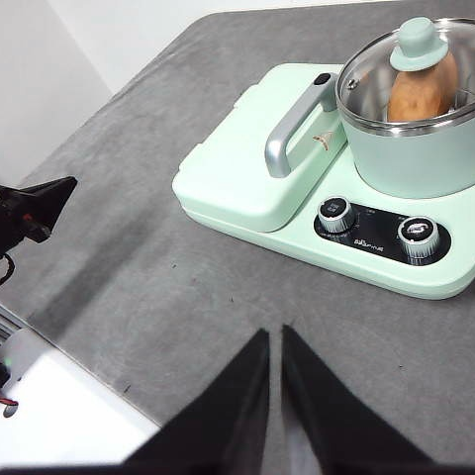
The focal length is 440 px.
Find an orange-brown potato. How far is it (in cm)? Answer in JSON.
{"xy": [422, 94], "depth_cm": 40.2}
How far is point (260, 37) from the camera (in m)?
0.90
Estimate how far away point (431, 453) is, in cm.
34.2
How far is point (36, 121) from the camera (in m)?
1.48
